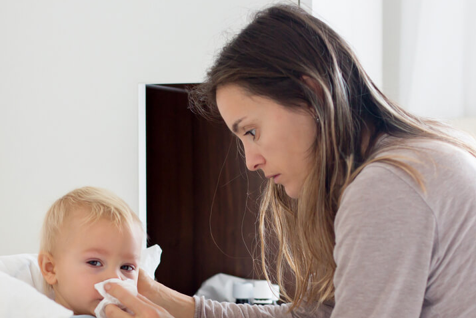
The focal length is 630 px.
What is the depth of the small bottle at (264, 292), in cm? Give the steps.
Endpoints: (253, 292), (279, 292)
Real size ≈ 9.1 cm
Apparent size = 279 - 253 = 26 px
Distance = focal length × real size / apparent size = 630 × 9.1 / 26 = 220.5 cm
